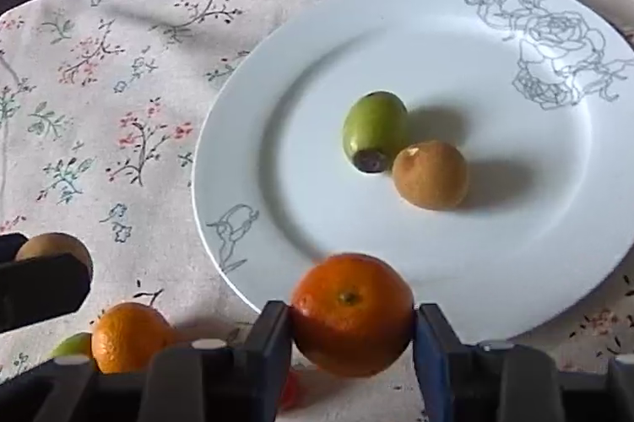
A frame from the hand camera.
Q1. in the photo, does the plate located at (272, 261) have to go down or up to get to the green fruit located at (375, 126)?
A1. up

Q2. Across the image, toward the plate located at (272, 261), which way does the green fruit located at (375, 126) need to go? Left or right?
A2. left

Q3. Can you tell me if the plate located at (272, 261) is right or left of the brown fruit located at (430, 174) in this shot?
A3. left

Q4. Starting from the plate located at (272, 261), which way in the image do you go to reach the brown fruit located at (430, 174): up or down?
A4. up

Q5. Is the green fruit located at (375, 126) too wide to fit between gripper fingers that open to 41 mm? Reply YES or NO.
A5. NO.

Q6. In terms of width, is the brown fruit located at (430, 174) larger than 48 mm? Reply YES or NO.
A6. NO.

